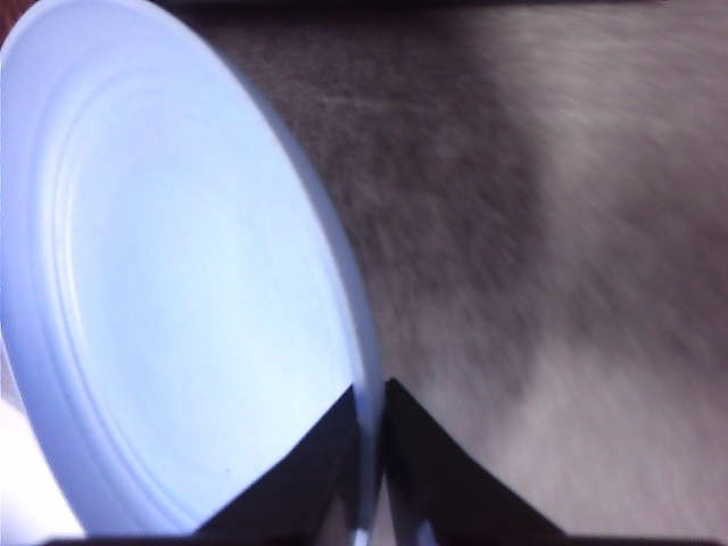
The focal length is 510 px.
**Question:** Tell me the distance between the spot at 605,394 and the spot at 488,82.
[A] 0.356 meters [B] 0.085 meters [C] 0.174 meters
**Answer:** B

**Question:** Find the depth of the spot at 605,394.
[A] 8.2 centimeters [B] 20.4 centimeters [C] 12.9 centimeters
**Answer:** C

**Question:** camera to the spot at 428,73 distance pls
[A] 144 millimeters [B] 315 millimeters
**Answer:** A

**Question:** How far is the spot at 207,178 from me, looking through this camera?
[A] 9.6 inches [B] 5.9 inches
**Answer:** B

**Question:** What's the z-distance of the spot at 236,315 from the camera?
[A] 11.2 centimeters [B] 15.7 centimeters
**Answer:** B

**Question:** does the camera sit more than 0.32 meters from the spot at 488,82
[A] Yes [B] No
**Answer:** B

